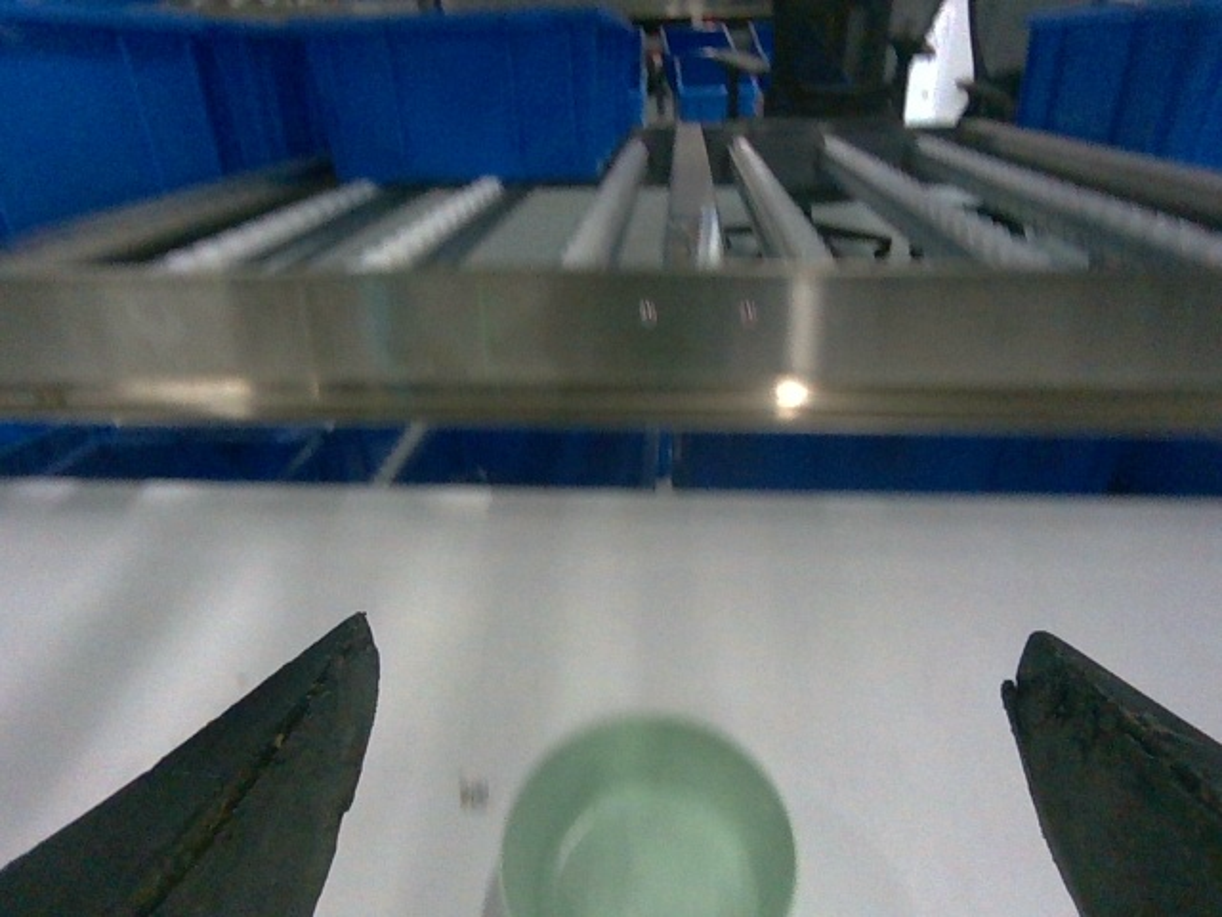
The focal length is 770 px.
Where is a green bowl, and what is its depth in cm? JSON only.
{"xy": [648, 824], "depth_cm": 35.3}
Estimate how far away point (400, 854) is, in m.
0.348
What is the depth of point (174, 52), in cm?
76.8
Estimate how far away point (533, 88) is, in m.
0.862
